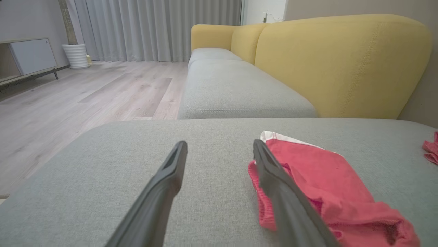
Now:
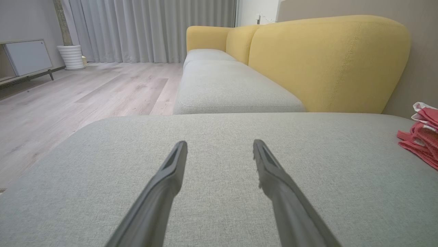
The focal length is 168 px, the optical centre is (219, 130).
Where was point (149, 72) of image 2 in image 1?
[153, 71]
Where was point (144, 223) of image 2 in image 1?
on the gripper
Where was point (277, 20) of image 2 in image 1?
[285, 19]
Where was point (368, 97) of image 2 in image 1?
[385, 101]
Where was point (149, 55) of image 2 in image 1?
[154, 53]
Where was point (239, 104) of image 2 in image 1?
[247, 108]
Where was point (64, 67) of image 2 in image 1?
[69, 66]
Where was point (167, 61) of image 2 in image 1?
[171, 60]
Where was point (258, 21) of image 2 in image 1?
[264, 19]
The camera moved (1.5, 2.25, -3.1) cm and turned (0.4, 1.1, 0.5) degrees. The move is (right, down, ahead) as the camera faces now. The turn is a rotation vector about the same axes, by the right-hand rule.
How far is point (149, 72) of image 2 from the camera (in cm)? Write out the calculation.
Match in image 1: (153, 71)
Lens distortion: small
With the camera's turn undone = (153, 71) rotated by (-0.4, -1.1, -0.5) degrees = (149, 72)
Shift in x = 149 − 149 = 0 px, too small to triangulate
Estimated depth ≈ 265.0 cm
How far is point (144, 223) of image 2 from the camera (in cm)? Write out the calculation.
Match in image 1: it moves with the camera, so can't triangulate
Estimated depth ≈ 5.6 cm
